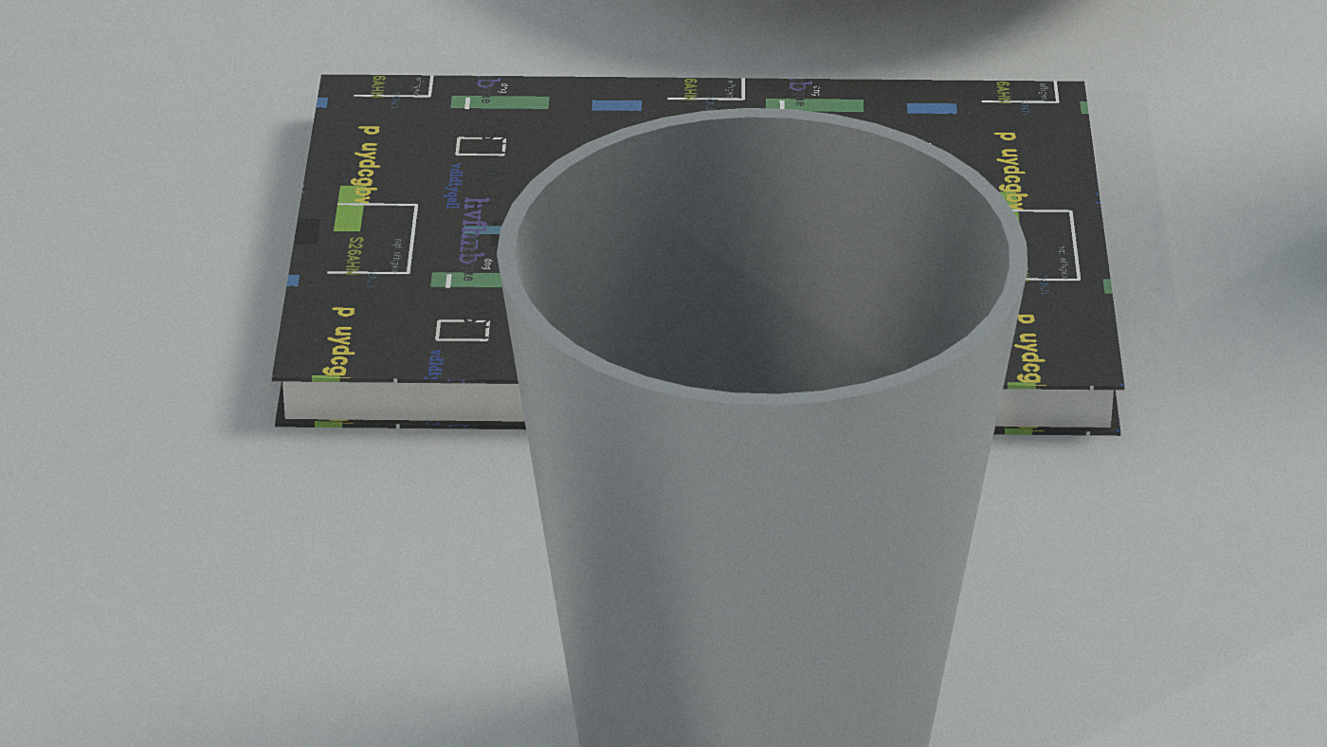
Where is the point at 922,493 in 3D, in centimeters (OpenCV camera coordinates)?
(4.3, 2.0, 65.6)

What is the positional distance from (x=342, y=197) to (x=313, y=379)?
6.7cm

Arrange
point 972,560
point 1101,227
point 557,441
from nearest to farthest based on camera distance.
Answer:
point 557,441 → point 972,560 → point 1101,227

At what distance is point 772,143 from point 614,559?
0.085 metres

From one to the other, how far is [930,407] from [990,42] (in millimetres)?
312

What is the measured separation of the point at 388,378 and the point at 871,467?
0.189 meters

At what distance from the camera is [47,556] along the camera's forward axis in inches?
30.84

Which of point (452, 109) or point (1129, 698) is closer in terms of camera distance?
point (1129, 698)

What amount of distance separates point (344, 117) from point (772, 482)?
275mm

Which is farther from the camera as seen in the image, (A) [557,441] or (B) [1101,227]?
(B) [1101,227]

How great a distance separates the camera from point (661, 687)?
0.680m

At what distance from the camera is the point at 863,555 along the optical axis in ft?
2.159

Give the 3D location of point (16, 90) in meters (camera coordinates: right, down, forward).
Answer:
(-0.150, -0.065, 0.924)

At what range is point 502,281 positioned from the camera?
2.159 feet

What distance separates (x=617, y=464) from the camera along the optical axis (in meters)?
0.649

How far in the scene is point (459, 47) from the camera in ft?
3.083

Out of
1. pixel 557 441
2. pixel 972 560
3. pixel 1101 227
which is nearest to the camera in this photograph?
pixel 557 441

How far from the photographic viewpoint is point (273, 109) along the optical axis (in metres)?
0.917

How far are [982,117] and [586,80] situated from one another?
0.295 feet

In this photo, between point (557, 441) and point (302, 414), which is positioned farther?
point (302, 414)

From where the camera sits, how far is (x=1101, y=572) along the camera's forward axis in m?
0.780

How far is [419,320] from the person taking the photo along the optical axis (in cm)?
82.7

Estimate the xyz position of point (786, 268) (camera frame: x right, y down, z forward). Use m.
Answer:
(0.022, -0.019, 0.713)
